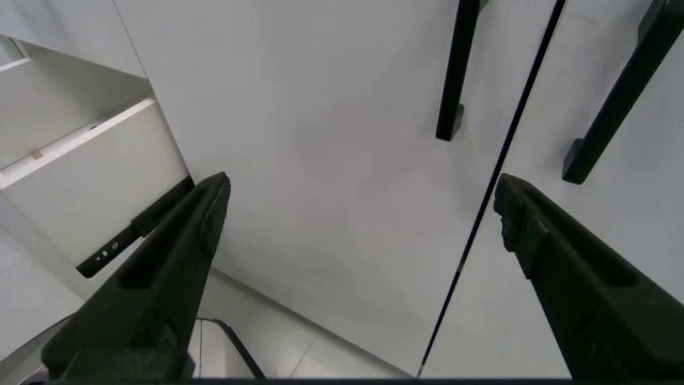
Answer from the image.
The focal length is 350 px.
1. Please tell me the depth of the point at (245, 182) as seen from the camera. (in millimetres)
438 millimetres.
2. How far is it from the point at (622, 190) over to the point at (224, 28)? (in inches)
12.4 inches.
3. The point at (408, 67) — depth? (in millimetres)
228 millimetres.
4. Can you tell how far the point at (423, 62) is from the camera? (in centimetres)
22.1 centimetres.
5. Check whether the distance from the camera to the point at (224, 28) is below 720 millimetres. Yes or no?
Yes.
